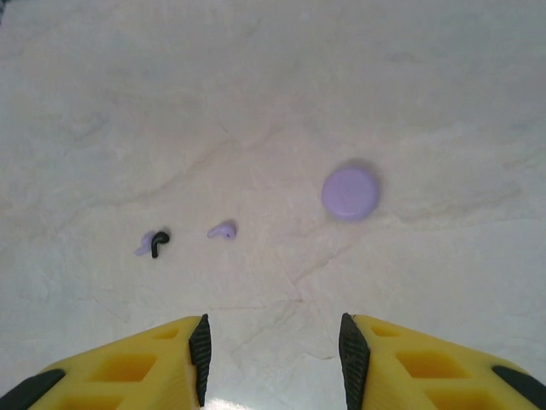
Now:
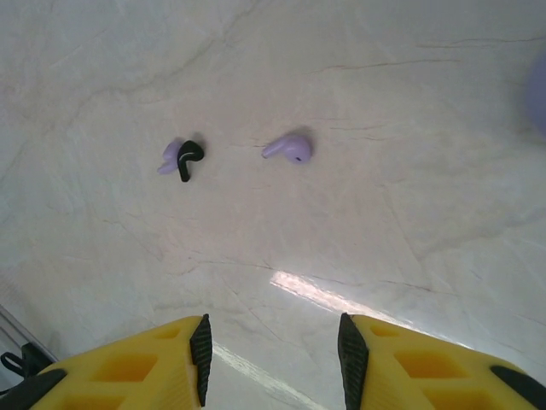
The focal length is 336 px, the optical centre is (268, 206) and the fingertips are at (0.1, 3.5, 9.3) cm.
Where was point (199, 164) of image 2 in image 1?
[165, 246]
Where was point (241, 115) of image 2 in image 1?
[195, 215]
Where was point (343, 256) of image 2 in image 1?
[254, 291]
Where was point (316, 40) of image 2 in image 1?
[237, 176]
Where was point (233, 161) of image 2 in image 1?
[188, 242]
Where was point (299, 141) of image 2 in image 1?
[228, 226]
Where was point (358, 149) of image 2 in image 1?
[259, 229]
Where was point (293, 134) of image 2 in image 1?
[225, 223]
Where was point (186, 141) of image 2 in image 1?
[158, 232]
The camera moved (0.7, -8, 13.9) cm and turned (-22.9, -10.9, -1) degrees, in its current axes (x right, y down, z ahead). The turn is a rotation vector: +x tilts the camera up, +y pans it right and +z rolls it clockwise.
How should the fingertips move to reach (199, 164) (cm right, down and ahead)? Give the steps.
In image 1: (165, 246)
Lens distortion: small
Corrected for the turn = (165, 246) rotated by (22.9, 10.9, 1) degrees = (231, 108)
Shift in y = 108 - 164 = -56 px
Pixels from centre = 108 - 206 = -98 px
Depth = (focal length * move down - pixels from centre * move ahead) / shift = (336 * (-8) - (-98) * 13.9) / (-56) = (-2688 - (-1362.2)) / (-56) = -1325.8 / (-56) = 23.7 cm
Right of the camera = (x - centre x) * depth / focal length = (199 - 268) * 23.7 / 336 = -4.9 cm
Down from the camera = (y - centre y) * depth / focal length = (164 - 206) * 23.7 / 336 = -3.0 cm
Offset = (right, down, depth) - fingertips = (-4.9, -3.0, 23.7) - (0.1, 3.5, 9.3) = (-5.0, -6.5, 14.4) cm
If I closed now, would that point be between the fingertips? no
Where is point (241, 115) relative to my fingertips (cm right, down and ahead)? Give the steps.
In image 1: (195, 215)
Lens distortion: small
Corrected for the turn = (195, 215) rotated by (22.9, 10.9, 1) degrees = (259, 75)
Shift in y = 75 - 115 = -40 px
Pixels from centre = 75 - 206 = -131 px
Depth = (focal length * move down - pixels from centre * move ahead) / shift = (336 * (-8) - (-131) * 13.9) / (-40) = (-2688 - (-1820.9)) / (-40) = -867.1 / (-40) = 21.7 cm
Right of the camera = (x - centre x) * depth / focal length = (241 - 268) * 21.7 / 336 = -1.7 cm
Down from the camera = (y - centre y) * depth / focal length = (115 - 206) * 21.7 / 336 = -5.9 cm
Offset = (right, down, depth) - fingertips = (-1.7, -5.9, 21.7) - (0.1, 3.5, 9.3) = (-1.8, -9.4, 12.4) cm
If I closed now, would that point be between the fingertips? no
